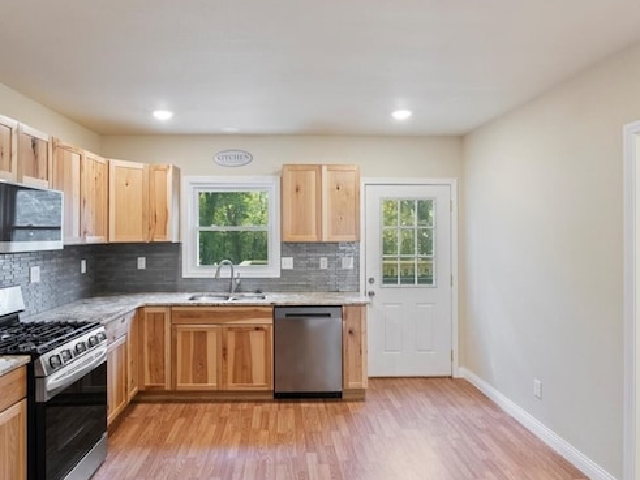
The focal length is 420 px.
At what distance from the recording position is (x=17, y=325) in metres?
2.52

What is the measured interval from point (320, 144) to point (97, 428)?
10.3 feet

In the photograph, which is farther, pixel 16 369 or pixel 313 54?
pixel 313 54

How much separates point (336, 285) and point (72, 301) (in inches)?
97.0

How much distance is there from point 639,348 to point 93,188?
3.80 m

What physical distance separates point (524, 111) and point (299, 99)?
1.73 metres

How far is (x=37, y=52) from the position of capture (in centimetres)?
228

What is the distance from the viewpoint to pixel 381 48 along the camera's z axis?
2.35 meters

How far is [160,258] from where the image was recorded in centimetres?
418

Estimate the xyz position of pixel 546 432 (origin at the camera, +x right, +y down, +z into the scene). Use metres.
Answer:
(1.56, 1.33, 3.01)

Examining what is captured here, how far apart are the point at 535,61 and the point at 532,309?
1.71 m

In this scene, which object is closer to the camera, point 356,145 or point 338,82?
point 338,82

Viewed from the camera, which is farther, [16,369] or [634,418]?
[634,418]

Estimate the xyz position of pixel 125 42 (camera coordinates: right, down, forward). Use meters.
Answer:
(-1.03, -1.04, 2.18)

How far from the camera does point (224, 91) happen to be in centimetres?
295

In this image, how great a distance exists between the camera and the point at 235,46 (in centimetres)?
225

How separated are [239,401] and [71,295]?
5.70 feet

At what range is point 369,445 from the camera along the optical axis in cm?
291

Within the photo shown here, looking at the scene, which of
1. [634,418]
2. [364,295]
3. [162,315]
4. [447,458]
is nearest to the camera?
[634,418]

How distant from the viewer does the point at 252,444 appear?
113 inches

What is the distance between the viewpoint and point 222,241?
4287 mm

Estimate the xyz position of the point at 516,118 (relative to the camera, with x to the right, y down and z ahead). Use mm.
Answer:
(1548, -963, 3464)

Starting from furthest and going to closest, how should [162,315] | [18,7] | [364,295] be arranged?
[364,295], [162,315], [18,7]
